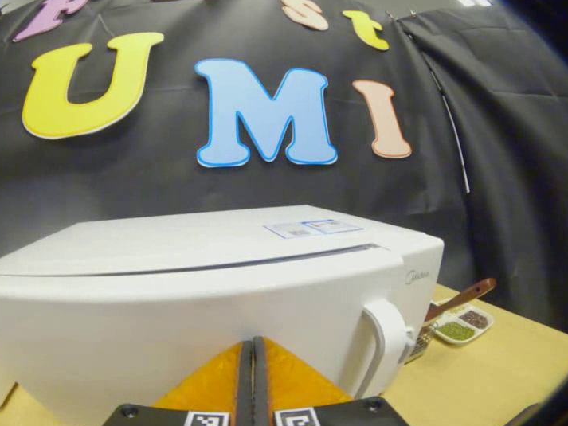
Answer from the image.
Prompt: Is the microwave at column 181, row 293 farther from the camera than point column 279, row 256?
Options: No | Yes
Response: No

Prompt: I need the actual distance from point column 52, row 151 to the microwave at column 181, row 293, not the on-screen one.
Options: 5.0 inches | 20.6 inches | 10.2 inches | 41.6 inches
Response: 20.6 inches

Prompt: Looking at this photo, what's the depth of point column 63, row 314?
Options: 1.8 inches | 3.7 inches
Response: 3.7 inches

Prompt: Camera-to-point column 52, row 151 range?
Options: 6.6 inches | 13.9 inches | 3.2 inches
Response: 13.9 inches

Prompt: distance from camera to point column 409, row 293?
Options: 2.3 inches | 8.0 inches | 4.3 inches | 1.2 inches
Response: 8.0 inches

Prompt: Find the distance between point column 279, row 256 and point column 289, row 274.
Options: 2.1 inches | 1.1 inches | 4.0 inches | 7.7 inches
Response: 1.1 inches

